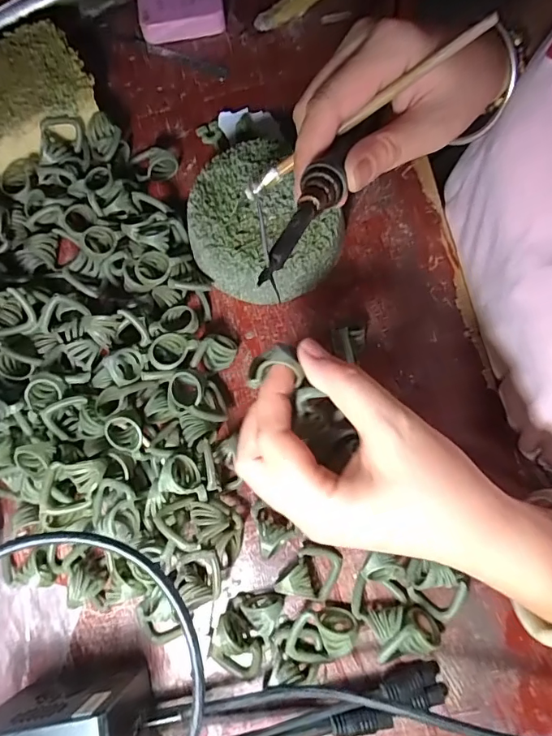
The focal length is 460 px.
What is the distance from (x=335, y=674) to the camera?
0.943 feet

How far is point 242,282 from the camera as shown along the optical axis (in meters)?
0.314

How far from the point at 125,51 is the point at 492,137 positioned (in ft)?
1.052

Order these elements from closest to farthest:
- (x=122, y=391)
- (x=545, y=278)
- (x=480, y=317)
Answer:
(x=545, y=278), (x=122, y=391), (x=480, y=317)

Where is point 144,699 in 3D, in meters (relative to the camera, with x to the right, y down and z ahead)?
(-0.080, 0.201, 0.286)

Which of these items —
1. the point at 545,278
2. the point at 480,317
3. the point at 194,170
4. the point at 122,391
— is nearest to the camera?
the point at 545,278

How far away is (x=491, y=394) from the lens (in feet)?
1.064

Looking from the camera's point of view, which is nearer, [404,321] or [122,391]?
[122,391]

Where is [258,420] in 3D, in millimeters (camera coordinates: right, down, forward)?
(-9, 25, 224)

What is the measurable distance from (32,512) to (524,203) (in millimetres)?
338

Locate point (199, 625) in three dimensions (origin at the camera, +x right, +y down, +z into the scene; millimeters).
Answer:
(-49, 161, 296)

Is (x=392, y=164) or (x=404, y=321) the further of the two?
(x=404, y=321)

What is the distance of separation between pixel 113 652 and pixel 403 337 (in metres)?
0.279

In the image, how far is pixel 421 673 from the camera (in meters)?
0.279

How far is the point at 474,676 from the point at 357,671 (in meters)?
0.068

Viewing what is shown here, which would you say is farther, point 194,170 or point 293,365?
point 194,170

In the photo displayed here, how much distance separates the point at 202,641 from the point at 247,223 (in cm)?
26.3

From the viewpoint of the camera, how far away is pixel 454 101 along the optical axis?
236mm

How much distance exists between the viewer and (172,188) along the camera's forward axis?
1.180 feet

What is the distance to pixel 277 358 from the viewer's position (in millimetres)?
232

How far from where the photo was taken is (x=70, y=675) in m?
0.278

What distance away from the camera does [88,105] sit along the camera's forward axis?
0.342 m
